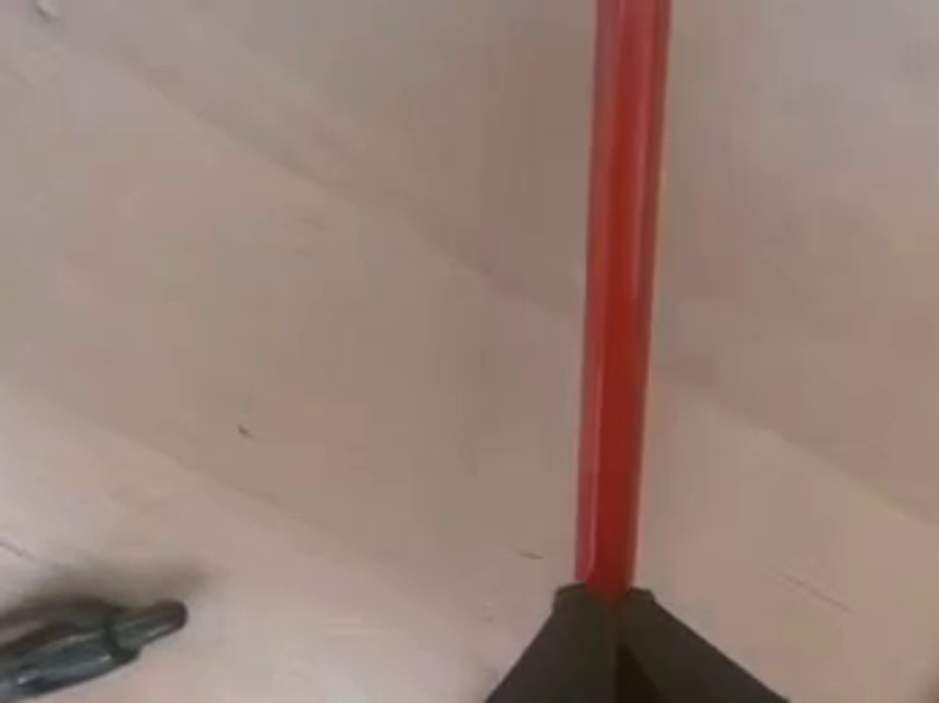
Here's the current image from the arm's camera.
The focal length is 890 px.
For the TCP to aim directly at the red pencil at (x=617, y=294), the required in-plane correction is 0.1 centimetres left and 3.8 centimetres up.
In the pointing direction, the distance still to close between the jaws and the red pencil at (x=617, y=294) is 2.2 centimetres.
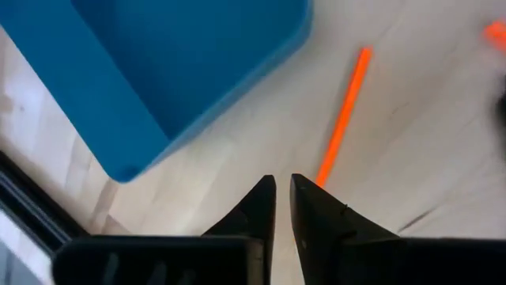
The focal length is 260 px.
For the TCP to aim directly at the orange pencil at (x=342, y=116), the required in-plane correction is 5.3 centimetres right and 1.1 centimetres up.
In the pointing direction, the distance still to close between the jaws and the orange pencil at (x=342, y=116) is 8.5 centimetres.
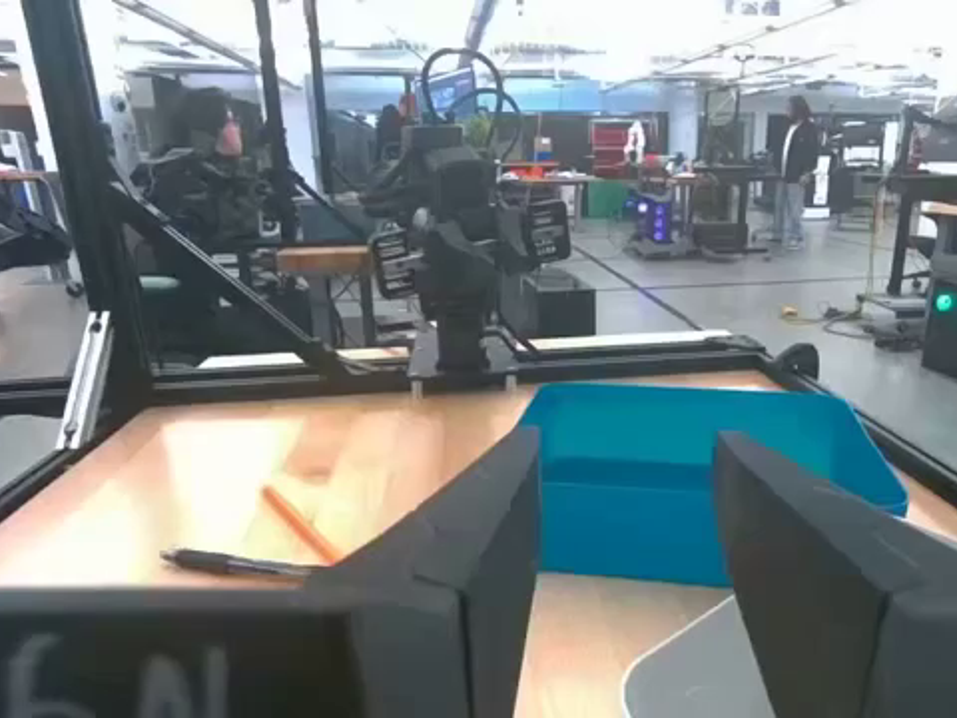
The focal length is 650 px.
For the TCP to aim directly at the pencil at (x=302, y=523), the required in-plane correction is 21.2 centimetres left and 22.7 centimetres down.
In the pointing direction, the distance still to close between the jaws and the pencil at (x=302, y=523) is 30.9 centimetres.
